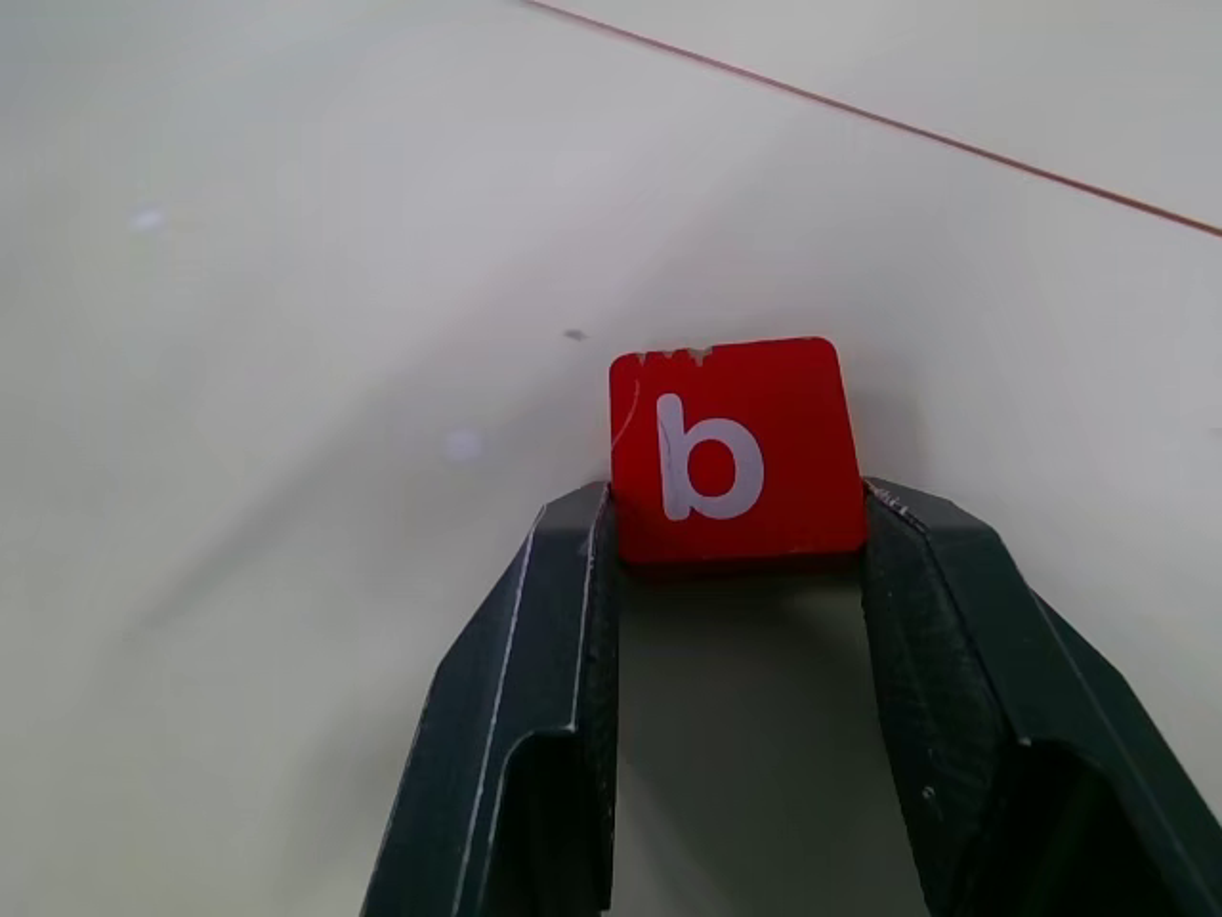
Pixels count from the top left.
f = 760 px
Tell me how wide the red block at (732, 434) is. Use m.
Looks like 0.030 metres.

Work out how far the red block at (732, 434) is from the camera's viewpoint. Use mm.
Roughly 98 millimetres.

